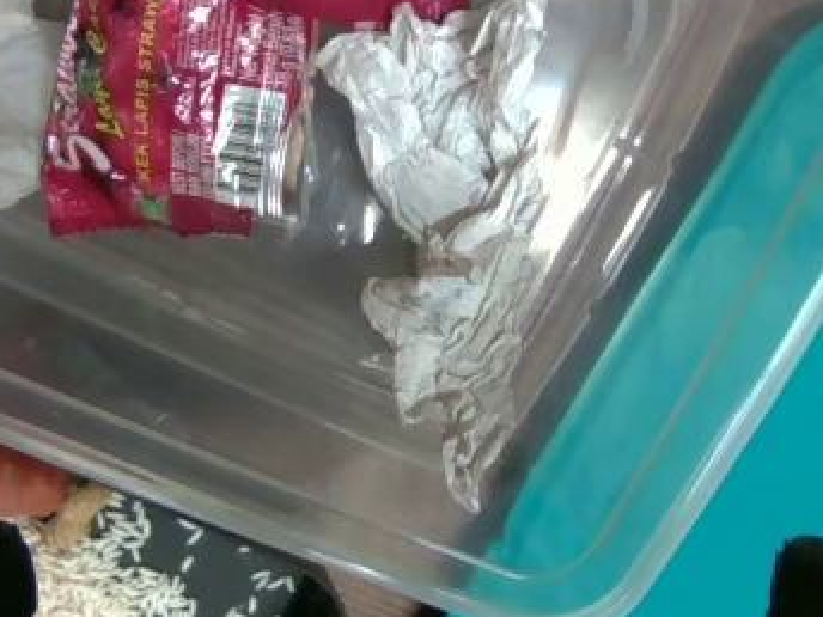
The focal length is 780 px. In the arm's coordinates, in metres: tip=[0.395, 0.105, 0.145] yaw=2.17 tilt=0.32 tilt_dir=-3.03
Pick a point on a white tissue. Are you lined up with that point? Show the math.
White tissue: at (431, 82)
Spot straight below the gripper: (327, 319)
Offset right in the picture ≈ 0.027 m
Offset up in the picture ≈ 0.069 m
Picture right, in the arm's axes = (cos(yaw), sin(yaw)) = (cos(2.17), sin(2.17)) = (-0.564, 0.826)
Picture up, in the arm's axes = (-sin(yaw), cos(yaw)) = (-0.826, -0.564)
Move = offset right × picture right + offset up × picture up = 0.027 × (-0.564, 0.826) + 0.069 × (-0.826, -0.564) = (-0.072, -0.017) m
Goal = tip + move = (0.395, 0.105) + (-0.072, -0.017) = (0.323, 0.088) m
Distance to move = √((-0.072)² + (-0.017)²) = 0.074 m
Lined up (within 0.02 m)? 0.074 ≥ 0.02, so no
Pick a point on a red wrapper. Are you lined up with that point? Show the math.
Red wrapper: at (197, 10)
Spot straight below the gripper: (327, 319)
Offset right in the picture ≈ -0.033 m
Offset up in the picture ≈ 0.086 m
Picture right, in the arm's axes = (cos(yaw), sin(yaw)) = (cos(2.17), sin(2.17)) = (-0.564, 0.826)
Picture up, in the arm's axes = (-sin(yaw), cos(yaw)) = (-0.826, -0.564)
Move = offset right × picture right + offset up × picture up = -0.033 × (-0.564, 0.826) + 0.086 × (-0.826, -0.564) = (-0.052, -0.076) m
Goal = tip + move = (0.395, 0.105) + (-0.052, -0.076) = (0.343, 0.029) m
Distance to move = √((-0.052)² + (-0.076)²) = 0.092 m
Lined up (within 0.02 m)? 0.092 ≥ 0.02, so no
